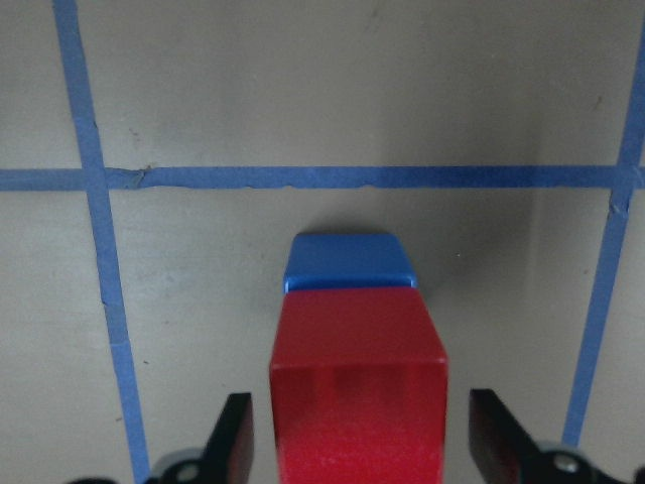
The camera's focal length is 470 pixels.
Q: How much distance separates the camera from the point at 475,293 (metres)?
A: Roughly 0.226 m from the viewpoint.
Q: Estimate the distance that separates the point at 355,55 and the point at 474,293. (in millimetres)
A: ~122 mm
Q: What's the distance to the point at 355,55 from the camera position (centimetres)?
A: Estimated at 19.2 cm.
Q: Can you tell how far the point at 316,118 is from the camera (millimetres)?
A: 200 mm.
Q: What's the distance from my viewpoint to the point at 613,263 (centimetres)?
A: Approximately 22.0 cm.
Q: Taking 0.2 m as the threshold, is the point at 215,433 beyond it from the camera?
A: No.
